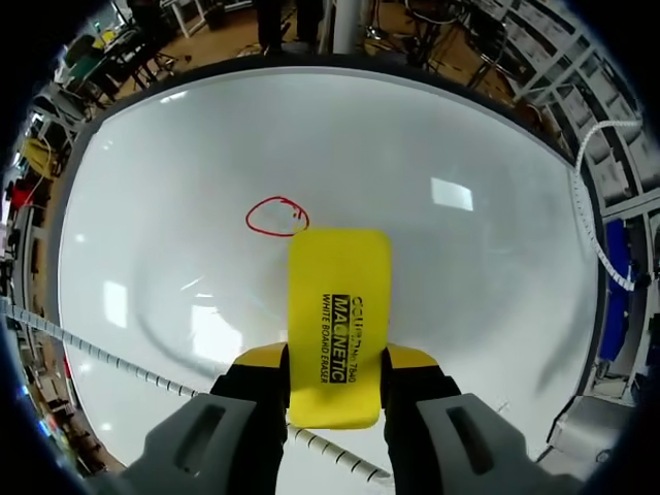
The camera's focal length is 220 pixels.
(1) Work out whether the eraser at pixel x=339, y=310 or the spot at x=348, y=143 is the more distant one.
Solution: The spot at x=348, y=143
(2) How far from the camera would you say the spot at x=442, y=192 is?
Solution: Approx. 14.6 cm
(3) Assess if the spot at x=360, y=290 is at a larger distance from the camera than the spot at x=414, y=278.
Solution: Nope
